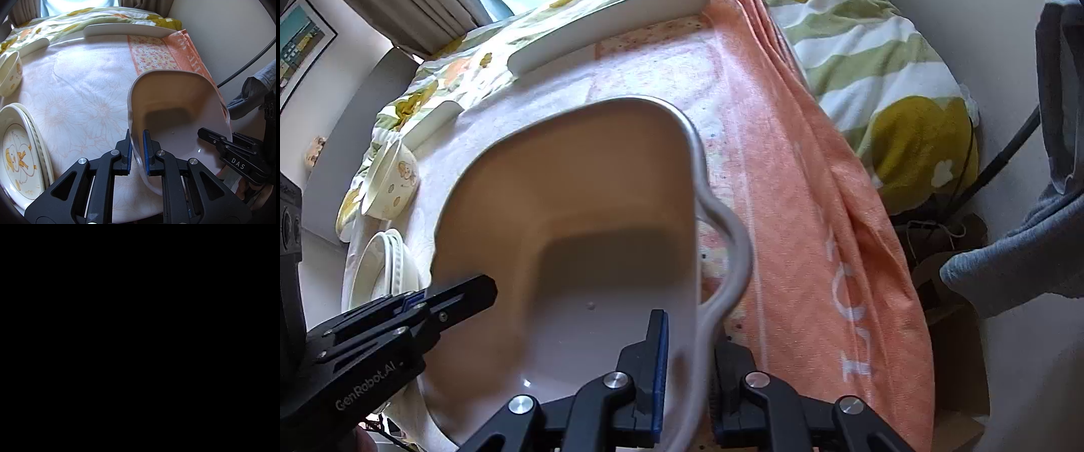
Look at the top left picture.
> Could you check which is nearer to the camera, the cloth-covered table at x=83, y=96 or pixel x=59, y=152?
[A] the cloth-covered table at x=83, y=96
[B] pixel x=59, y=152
B
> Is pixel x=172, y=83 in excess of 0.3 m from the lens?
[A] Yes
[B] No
B
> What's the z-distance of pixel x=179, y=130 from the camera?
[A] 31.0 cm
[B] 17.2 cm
B
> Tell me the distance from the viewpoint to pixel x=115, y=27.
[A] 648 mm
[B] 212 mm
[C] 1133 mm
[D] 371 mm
B
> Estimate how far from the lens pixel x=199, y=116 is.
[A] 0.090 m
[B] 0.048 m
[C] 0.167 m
C
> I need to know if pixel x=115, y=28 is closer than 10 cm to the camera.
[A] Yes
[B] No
B
